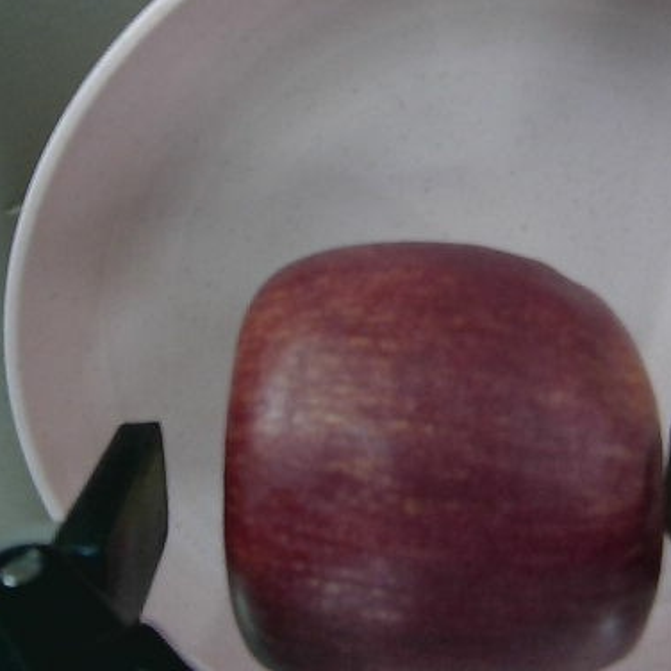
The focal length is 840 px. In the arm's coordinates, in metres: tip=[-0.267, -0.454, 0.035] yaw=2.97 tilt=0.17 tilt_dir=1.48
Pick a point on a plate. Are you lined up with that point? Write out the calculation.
Plate: pixel (482, 47)
Going straight down, the gripper lands at: (413, 442)
Offset right in the picture ≈ 0.014 m
Offset up in the picture ≈ 0.069 m
Picture right, in the arm's axes = (cos(yaw), sin(yaw)) = (cos(2.97), sin(2.97)) = (-0.985, 0.171)
Picture up, in the arm's axes = (-sin(yaw), cos(yaw)) = (-0.171, -0.985)
Move = offset right × picture right + offset up × picture up = 0.014 × (-0.985, 0.171) + 0.069 × (-0.171, -0.985) = (-0.026, -0.066) m
Goal = tip + move = (-0.267, -0.454) + (-0.026, -0.066) = (-0.293, -0.520) m
Length of the move = √((-0.026)² + (-0.066)²) = 0.071 m
Lined up (within 0.02 m)? 0.071 ≥ 0.02, so no
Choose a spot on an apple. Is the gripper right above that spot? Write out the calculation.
Apple: pixel (441, 455)
Going straight down, the gripper lands at: (413, 442)
Offset right in the picture ≈ 0.001 m
Offset up in the picture ≈ 0.025 m
Picture right, in the arm's axes = (cos(yaw), sin(yaw)) = (cos(2.97), sin(2.97)) = (-0.985, 0.171)
Picture up, in the arm's axes = (-sin(yaw), cos(yaw)) = (-0.171, -0.985)
Move = offset right × picture right + offset up × picture up = 0.001 × (-0.985, 0.171) + 0.025 × (-0.171, -0.985) = (-0.005, -0.024) m
Goal = tip + move = (-0.267, -0.454) + (-0.005, -0.024) = (-0.272, -0.478) m
Length of the move = √((-0.005)² + (-0.024)²) = 0.025 m
Lined up (within 0.02 m)? 0.025 ≥ 0.02, so no
